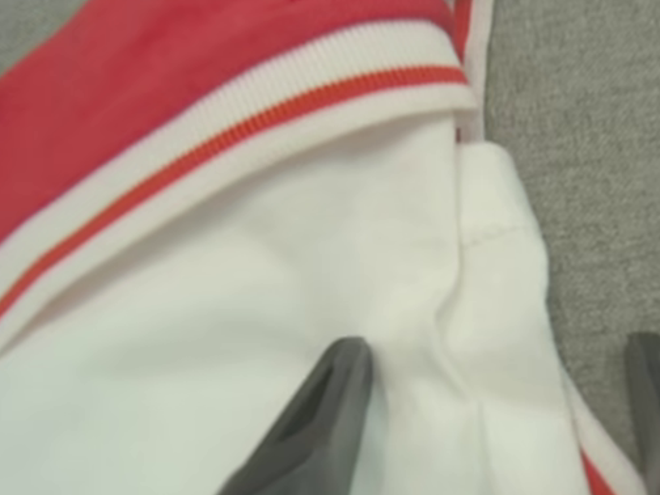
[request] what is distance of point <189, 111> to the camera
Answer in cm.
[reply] 11.1
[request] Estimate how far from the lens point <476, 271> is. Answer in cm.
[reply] 9.7
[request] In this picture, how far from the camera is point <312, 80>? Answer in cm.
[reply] 10.4
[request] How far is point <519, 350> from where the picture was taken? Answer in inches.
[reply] 3.5
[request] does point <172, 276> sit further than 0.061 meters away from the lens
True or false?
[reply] True
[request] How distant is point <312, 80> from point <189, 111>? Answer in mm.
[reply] 21
